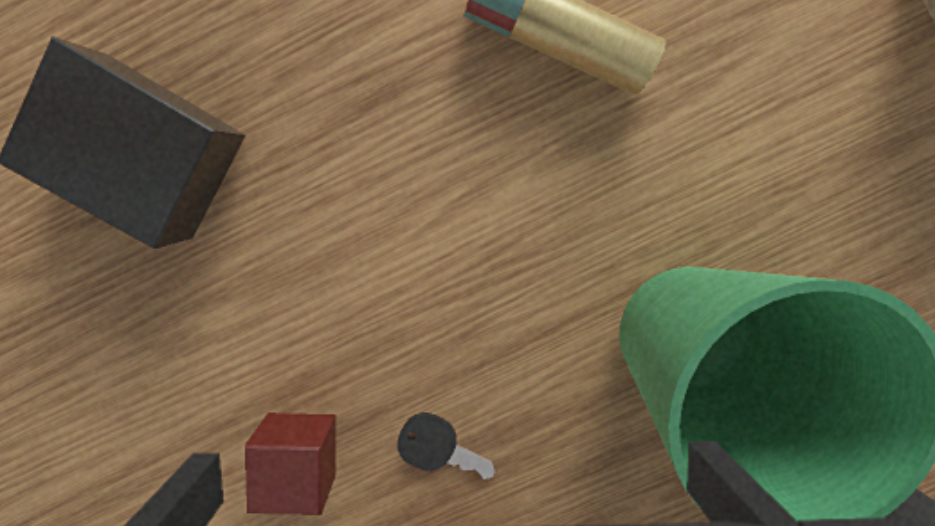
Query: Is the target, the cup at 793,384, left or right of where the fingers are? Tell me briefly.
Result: Easy: right.
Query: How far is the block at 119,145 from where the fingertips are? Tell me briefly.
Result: 15.6 cm in a straight line.
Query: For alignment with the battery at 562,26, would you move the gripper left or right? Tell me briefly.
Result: Right, no doubt.
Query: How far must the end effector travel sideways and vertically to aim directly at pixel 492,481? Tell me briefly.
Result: Slide 1.8 cm right and 7.0 cm down.
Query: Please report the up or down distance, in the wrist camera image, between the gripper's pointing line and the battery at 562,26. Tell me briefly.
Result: About 11.4 cm up.
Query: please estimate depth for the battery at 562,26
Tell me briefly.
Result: It's about 18.5 cm away.
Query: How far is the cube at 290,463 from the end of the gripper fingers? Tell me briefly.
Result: Estimated at 11.4 cm.
